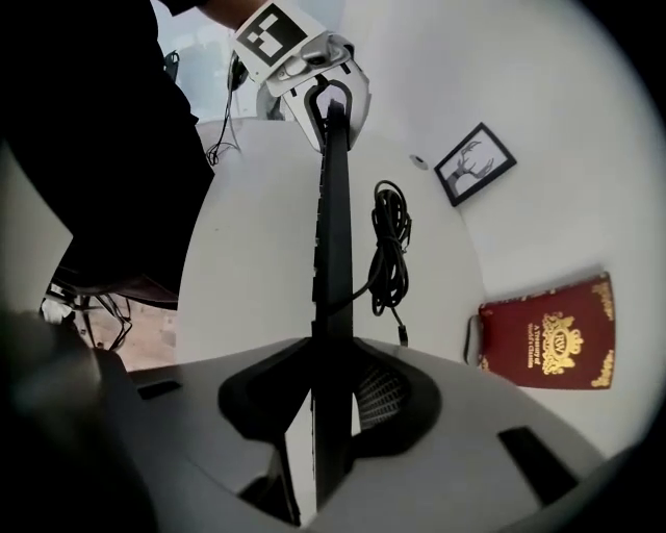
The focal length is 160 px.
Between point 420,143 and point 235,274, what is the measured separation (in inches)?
28.79

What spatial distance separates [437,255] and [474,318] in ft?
0.543

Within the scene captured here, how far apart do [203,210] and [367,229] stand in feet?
0.960

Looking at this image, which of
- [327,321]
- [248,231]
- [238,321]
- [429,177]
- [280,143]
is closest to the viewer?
[327,321]

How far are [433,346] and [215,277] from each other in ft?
1.217

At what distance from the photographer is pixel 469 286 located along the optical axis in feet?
0.981

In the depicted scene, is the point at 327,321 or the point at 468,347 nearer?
the point at 327,321

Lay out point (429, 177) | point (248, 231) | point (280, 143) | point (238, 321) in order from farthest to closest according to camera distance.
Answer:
point (429, 177) > point (280, 143) > point (248, 231) > point (238, 321)

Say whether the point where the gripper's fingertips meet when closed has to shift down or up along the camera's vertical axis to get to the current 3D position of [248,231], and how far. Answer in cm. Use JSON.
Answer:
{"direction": "up", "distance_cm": 10.3}

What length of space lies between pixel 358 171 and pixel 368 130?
0.796 feet

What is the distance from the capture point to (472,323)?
0.855 feet

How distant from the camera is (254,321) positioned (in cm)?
18.8

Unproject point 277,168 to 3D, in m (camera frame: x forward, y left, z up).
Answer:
(0.278, 0.113, 0.192)

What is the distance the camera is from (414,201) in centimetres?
33.5

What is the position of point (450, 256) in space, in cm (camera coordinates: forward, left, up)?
(30.9, -26.3, 1.6)

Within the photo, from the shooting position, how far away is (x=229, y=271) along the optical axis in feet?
0.657

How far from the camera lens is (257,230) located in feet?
0.749

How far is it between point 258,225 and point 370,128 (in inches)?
19.56

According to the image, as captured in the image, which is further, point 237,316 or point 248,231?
point 248,231

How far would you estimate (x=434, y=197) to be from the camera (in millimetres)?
364

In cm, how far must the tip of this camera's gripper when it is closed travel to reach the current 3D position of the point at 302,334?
10.5

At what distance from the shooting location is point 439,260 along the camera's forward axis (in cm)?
29.6

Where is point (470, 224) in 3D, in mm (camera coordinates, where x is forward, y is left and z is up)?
(350, -382, 109)

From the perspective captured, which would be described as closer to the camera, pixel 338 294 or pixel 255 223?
pixel 338 294

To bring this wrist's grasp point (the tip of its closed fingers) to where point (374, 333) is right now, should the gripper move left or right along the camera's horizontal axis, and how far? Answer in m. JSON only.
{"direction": "right", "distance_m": 0.067}

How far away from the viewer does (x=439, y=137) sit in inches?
15.56

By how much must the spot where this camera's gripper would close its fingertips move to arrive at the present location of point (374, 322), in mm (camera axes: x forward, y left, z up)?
(119, -68, -36)
